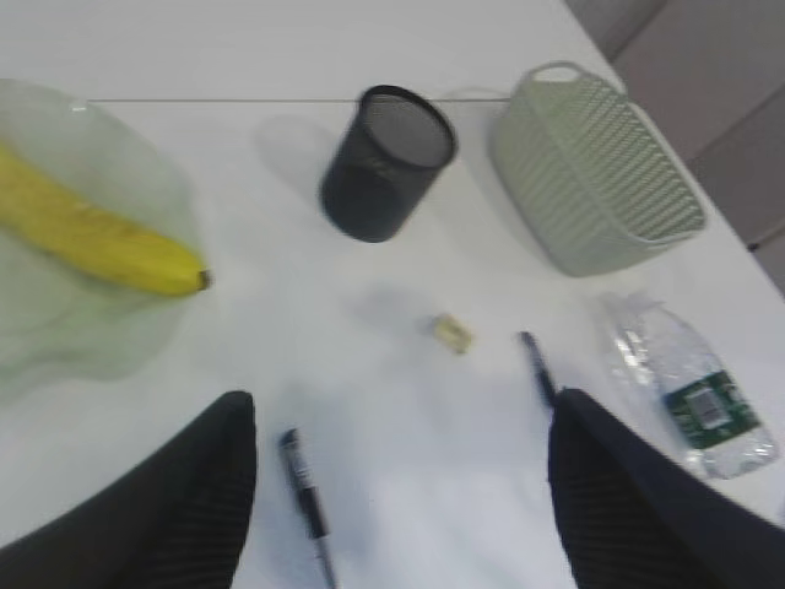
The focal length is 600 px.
Prompt: camera to the pen at pixel (303,487) distance pls
Response: 15.1 in

Prompt: camera to the bottle at pixel (669,356) distance pls
Response: 22.1 in

Prompt: camera to the banana at pixel (104,244) distance pls
Response: 14.0 in

